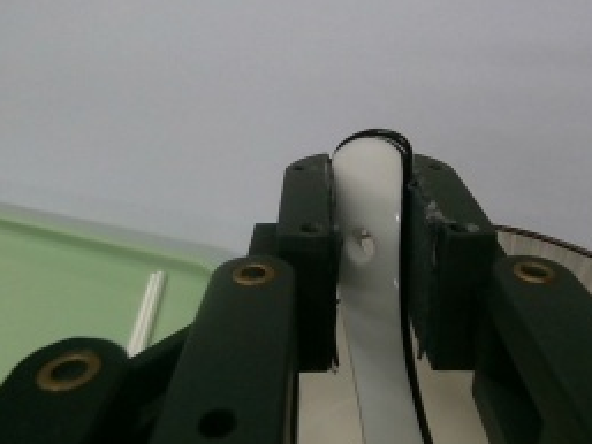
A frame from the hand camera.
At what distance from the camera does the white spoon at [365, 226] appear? About 99 mm from the camera.
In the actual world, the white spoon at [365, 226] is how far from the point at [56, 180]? Close to 251 mm.
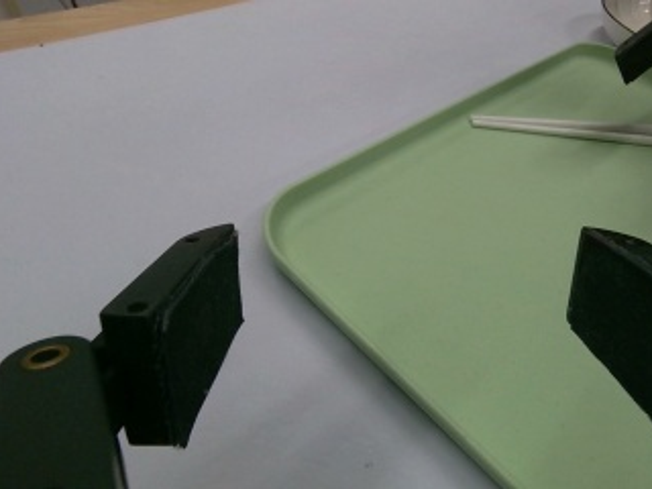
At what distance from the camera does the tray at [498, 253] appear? About 219 mm from the camera.
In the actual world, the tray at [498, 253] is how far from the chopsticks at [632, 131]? Close to 178 mm.
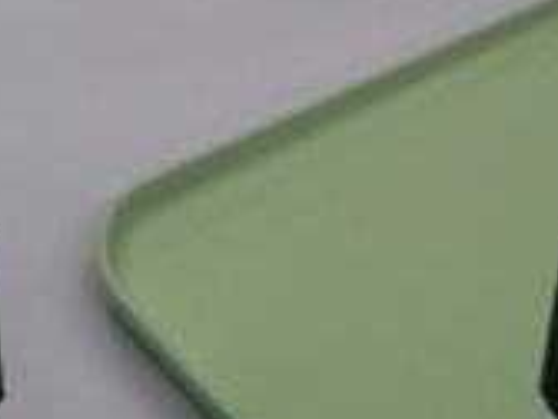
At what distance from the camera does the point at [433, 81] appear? About 317 mm from the camera.
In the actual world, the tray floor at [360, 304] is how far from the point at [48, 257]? Close to 93 mm.
